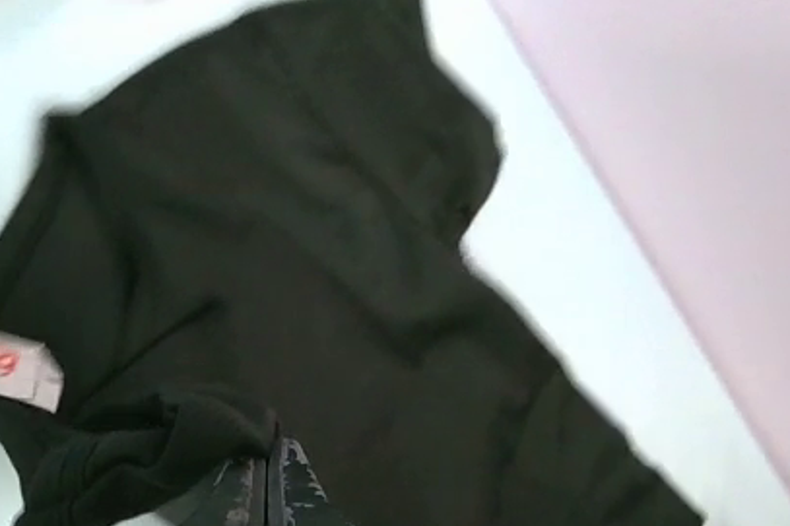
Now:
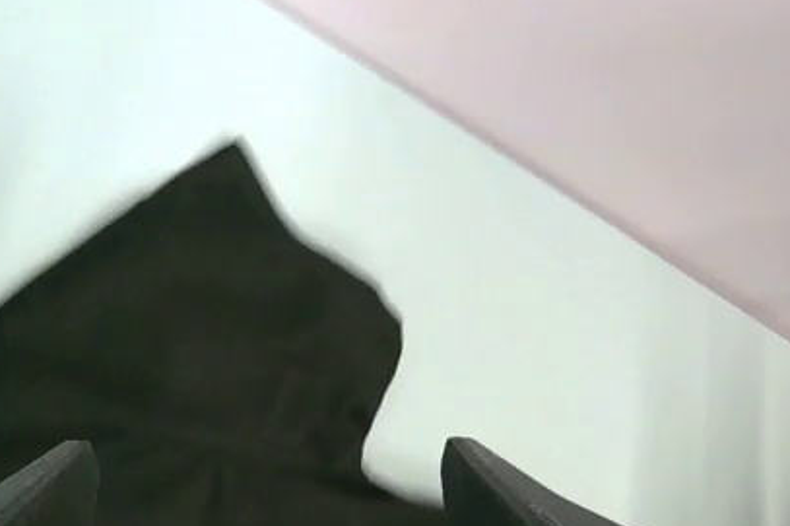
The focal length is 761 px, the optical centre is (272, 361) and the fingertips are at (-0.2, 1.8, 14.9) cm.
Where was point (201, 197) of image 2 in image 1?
[390, 8]
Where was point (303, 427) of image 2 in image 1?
[431, 202]
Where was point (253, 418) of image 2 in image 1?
[404, 178]
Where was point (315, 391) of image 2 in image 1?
[443, 180]
